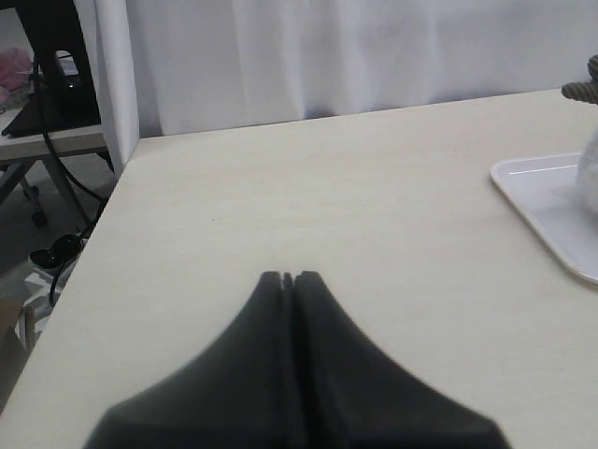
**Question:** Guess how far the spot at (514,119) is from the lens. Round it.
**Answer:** 60 cm

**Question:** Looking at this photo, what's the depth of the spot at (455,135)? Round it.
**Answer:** 58 cm

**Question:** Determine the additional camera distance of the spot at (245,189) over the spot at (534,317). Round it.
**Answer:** 21 cm

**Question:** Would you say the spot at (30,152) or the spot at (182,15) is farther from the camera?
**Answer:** The spot at (30,152)

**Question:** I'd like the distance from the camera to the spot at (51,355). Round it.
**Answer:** 37 cm

